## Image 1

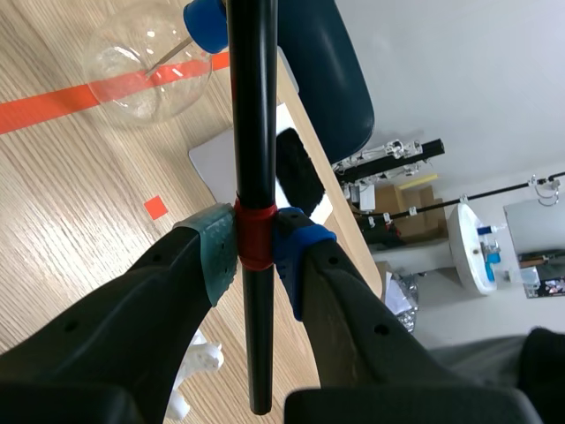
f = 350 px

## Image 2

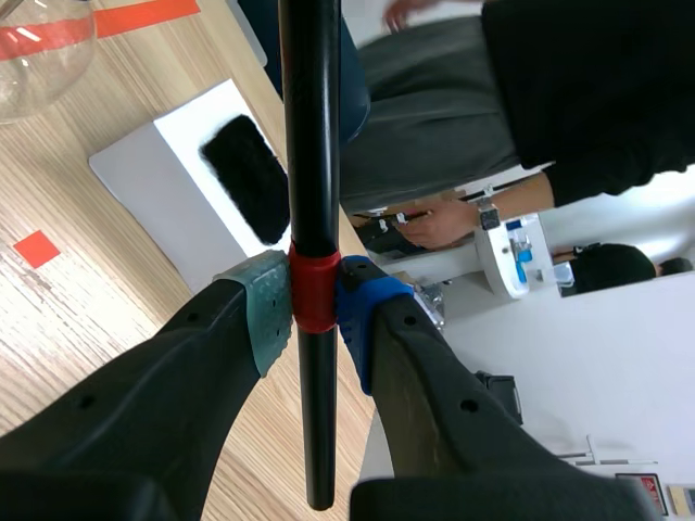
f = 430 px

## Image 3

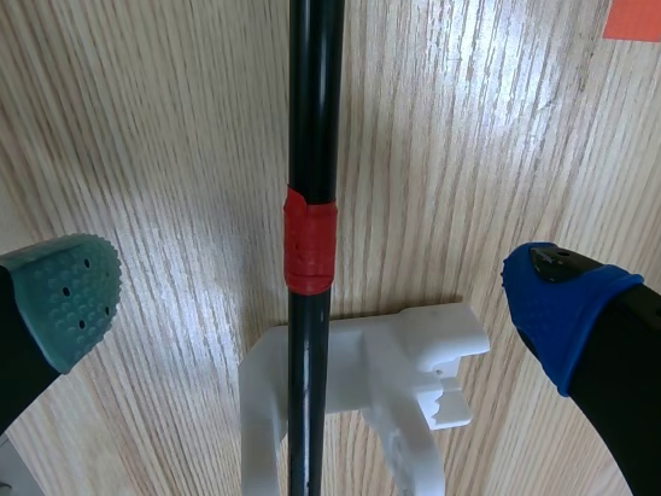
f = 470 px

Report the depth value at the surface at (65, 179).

about 0.13 m

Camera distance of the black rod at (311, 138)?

about 0.10 m

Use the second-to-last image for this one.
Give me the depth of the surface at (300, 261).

about 0.11 m

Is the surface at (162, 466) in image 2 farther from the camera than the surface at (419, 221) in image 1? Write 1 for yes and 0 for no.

0

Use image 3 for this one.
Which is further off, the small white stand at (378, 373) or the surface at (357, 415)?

the surface at (357, 415)

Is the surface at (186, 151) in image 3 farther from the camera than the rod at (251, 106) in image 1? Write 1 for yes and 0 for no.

1

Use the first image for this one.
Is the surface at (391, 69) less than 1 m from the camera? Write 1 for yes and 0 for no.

0

